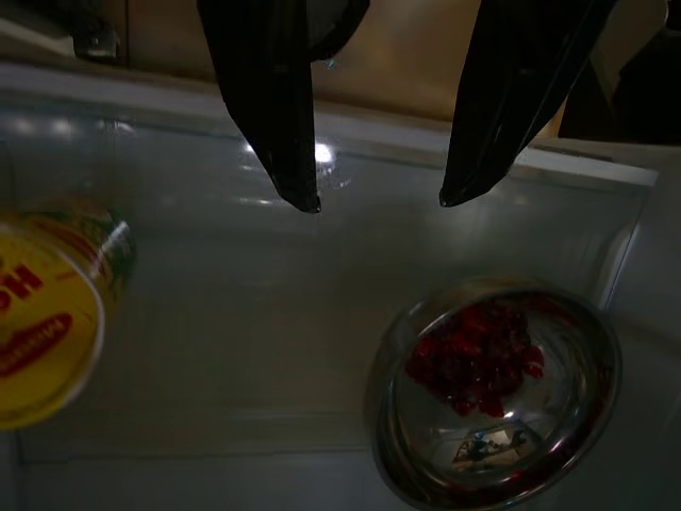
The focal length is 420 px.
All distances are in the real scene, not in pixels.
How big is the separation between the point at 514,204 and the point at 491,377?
0.432ft

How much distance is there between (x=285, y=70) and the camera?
67 millimetres

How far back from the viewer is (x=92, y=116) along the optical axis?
0.233 m

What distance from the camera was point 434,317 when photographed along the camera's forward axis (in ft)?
0.795

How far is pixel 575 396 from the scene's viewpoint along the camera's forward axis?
0.972 feet

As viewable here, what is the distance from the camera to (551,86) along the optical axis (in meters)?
0.069

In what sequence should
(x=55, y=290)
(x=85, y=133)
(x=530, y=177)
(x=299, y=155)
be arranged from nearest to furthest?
(x=299, y=155)
(x=55, y=290)
(x=85, y=133)
(x=530, y=177)

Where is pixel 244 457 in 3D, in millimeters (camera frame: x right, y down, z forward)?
(-77, 154, 331)

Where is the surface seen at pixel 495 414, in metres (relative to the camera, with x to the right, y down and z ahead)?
(0.117, 0.116, 0.320)

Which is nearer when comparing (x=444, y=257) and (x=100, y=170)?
(x=100, y=170)

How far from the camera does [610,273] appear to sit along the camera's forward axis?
0.349m

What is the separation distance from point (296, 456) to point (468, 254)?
0.212 m

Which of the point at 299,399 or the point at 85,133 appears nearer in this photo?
the point at 85,133

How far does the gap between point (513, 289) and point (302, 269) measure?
13.7cm

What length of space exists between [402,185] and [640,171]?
0.183m

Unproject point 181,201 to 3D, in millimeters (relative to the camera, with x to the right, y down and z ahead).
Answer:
(-99, -38, 260)

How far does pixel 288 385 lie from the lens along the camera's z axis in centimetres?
32.2

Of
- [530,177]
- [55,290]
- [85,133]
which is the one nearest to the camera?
[55,290]

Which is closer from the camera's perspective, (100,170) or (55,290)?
(55,290)

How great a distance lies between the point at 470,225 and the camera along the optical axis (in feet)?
1.042

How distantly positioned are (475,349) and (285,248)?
15.5 cm

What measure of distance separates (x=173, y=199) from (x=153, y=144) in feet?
0.111

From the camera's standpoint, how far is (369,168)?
0.284m
